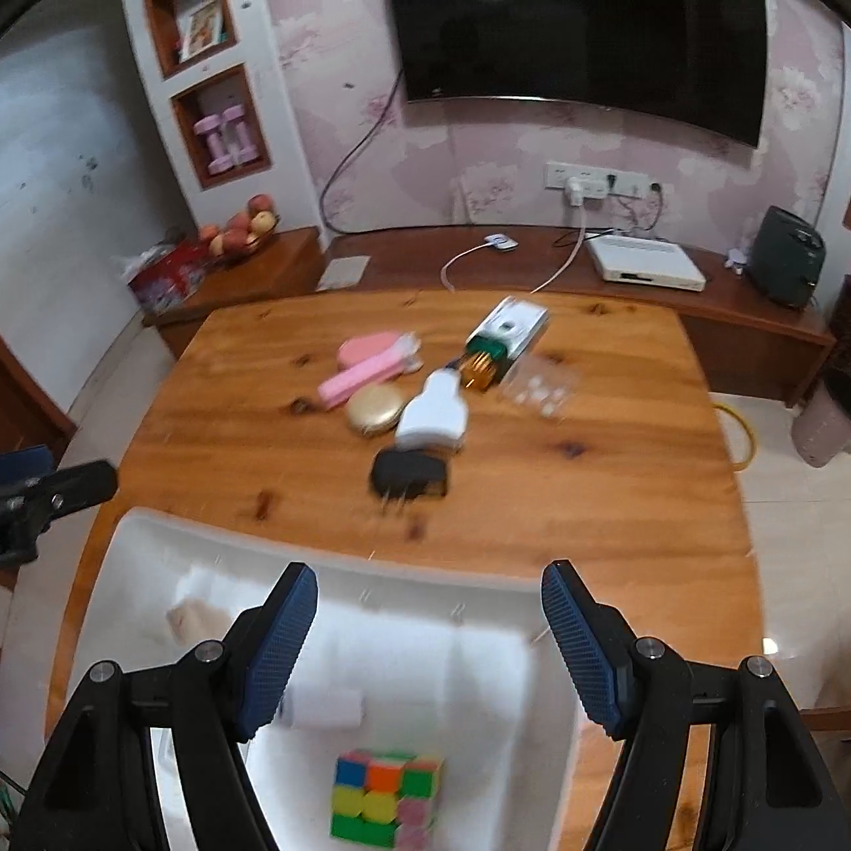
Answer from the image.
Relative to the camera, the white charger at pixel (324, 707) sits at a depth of 21.7cm.
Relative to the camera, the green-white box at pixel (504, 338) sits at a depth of 38.0cm.
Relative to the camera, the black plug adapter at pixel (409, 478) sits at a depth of 30.1cm.
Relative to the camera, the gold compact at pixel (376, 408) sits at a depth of 35.2cm.
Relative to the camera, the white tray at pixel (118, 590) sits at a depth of 22.4cm.
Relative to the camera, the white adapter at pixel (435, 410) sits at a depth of 33.7cm.
